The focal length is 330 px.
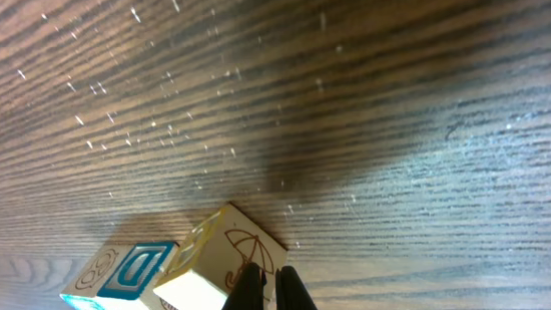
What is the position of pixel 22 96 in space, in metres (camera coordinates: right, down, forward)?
(-0.093, -0.021, 0.119)

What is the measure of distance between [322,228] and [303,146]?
0.109ft

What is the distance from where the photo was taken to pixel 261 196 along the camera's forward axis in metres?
0.11

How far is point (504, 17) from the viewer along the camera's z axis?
58mm

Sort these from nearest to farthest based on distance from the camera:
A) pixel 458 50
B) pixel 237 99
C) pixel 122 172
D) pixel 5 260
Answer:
pixel 458 50
pixel 237 99
pixel 122 172
pixel 5 260

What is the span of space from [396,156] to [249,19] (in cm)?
4.9

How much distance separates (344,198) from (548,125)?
0.168 feet

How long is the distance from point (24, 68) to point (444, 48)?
0.415 ft

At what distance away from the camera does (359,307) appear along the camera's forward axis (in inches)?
5.15

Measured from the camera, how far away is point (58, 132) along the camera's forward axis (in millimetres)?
126

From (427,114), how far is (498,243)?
46 millimetres

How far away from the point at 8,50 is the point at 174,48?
0.212ft

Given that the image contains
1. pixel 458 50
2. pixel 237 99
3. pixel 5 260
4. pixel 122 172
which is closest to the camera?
pixel 458 50

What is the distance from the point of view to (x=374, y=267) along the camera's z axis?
11.2 cm

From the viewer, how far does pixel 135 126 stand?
0.11 m

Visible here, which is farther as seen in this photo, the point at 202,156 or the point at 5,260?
the point at 5,260

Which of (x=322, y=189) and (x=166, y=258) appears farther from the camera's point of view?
(x=166, y=258)

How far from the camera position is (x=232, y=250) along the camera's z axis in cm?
10.7

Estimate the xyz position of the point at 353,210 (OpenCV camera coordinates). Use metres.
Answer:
(0.024, 0.017, 0.099)

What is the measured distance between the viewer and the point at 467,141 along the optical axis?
0.07 meters

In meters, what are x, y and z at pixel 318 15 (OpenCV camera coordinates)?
(0.009, -0.029, 0.069)

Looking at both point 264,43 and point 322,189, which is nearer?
point 264,43

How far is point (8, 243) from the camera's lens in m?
0.23
